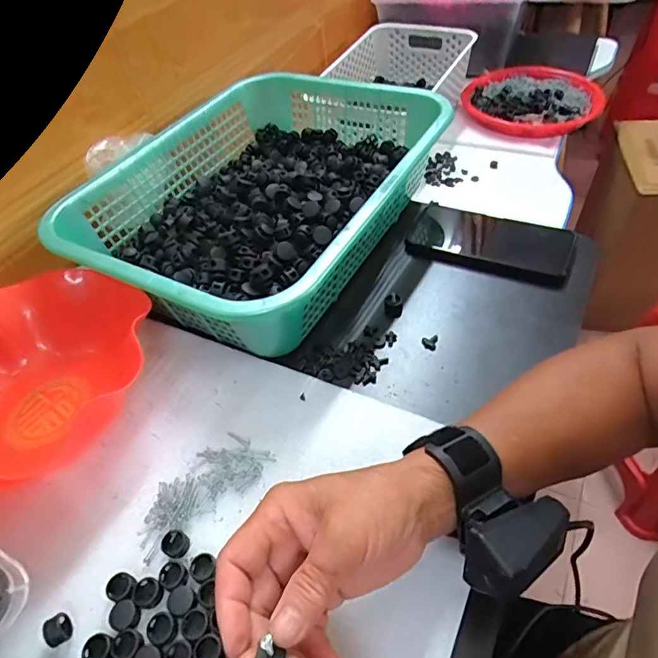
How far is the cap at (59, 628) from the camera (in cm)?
29.8
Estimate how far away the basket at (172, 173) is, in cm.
52.7
